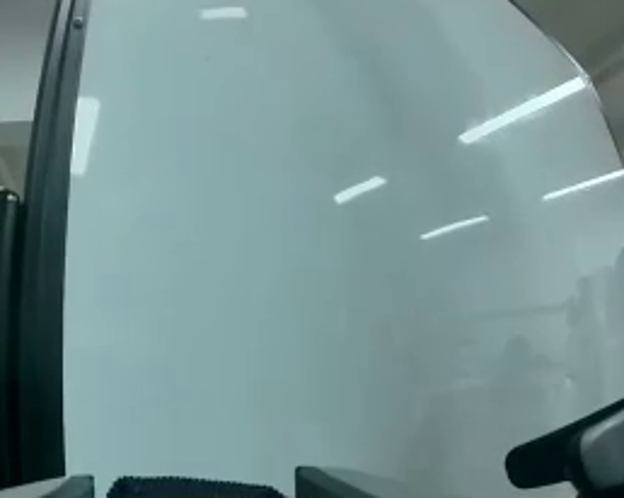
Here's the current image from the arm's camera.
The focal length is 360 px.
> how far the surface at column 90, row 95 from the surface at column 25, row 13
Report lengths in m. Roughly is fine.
About 2.03 meters apart.
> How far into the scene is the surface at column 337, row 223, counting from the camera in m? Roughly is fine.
It's 0.22 meters away.
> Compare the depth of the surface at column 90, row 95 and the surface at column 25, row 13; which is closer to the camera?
The surface at column 90, row 95 is closer to the camera.
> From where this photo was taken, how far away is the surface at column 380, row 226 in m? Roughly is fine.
Roughly 0.24 meters.
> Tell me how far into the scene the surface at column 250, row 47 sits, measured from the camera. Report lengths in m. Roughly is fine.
Its depth is about 0.23 meters.
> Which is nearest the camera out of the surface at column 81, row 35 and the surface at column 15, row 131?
It's the surface at column 81, row 35.
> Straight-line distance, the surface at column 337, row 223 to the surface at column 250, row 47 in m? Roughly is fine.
roughly 0.13 meters
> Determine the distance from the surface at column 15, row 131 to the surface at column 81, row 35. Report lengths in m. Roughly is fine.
About 1.59 meters apart.
